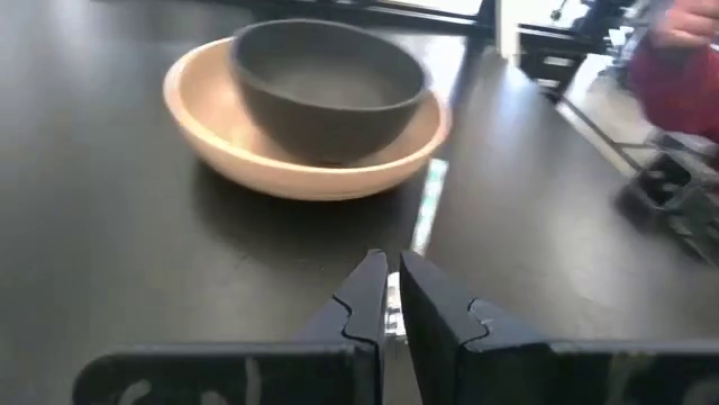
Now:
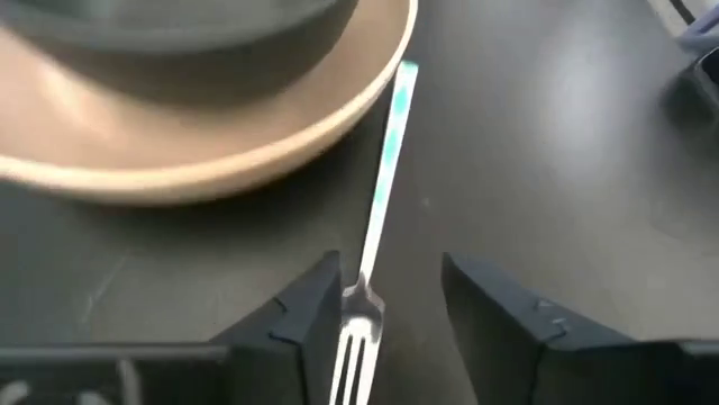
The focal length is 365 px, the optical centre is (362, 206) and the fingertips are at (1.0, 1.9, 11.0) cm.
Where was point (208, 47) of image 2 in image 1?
[345, 113]
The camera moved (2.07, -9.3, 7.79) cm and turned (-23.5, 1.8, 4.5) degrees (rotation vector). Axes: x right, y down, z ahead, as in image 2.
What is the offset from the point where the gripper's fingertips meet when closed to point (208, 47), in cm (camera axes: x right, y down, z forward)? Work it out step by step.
In image 1: (345, 113)
Lens distortion: small
Corrected for the turn = (345, 113) rotated by (23.5, -1.8, -4.5) degrees = (312, -75)
Disparity in y = -75 - 47 = -122 px
Pixels from centre = -75 - 206 = -281 px
Depth = (focal length * move down - pixels from centre * move ahead) / disparity = (365 * (-9.3) - (-281) * 7.79) / (-122) = (-3394.5 - (-2188.99)) / (-122) = -1205.51 / (-122) = 9.9 cm
Right of the camera = (x - centre x) * depth / focal length = (208 - 362) * 9.9 / 365 = -4.2 cm
Down from the camera = (y - centre y) * depth / focal length = (47 - 206) * 9.9 / 365 = -4.3 cm
From the fingertips = (right, down, depth) - fingertips = (-4.2, -4.3, 9.9) - (1.0, 1.9, 11.0) = (-5.2, -6.2, -1.1) cm
If I closed now, would that point be between the fingertips? no
